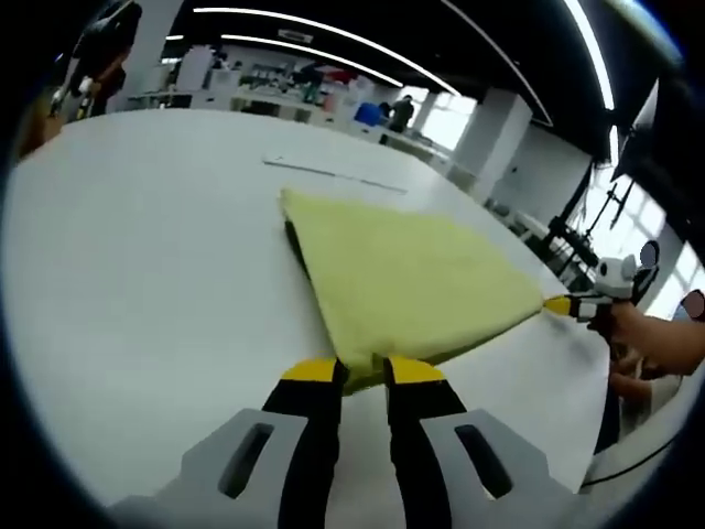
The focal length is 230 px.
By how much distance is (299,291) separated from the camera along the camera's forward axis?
0.165m

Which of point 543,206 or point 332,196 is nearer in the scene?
point 332,196

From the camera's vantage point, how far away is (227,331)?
0.386ft

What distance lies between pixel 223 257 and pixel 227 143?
1.125ft

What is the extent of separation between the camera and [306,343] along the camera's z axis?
13.4 cm

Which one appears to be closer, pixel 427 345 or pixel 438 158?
pixel 427 345

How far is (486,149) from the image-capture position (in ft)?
10.806

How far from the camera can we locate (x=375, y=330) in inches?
5.90

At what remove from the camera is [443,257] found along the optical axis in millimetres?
275

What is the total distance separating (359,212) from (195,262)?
0.199 metres

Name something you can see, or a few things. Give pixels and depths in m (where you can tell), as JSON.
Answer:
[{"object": "yellow garment", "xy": [412, 276], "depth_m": 0.217}, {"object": "broad white table", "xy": [132, 252]}, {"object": "thin pale strip", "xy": [331, 175], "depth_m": 0.388}]

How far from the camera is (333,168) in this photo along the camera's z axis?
42.1 centimetres

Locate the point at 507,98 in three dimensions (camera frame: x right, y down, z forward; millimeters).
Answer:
(2518, -2800, 2754)

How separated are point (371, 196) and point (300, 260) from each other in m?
0.219

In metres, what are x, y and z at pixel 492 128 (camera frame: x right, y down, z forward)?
(2.260, -2.273, 3.128)

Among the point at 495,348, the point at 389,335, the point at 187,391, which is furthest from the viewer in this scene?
the point at 495,348

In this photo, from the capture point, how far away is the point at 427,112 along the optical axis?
479.5cm

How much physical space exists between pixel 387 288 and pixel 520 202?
4730mm
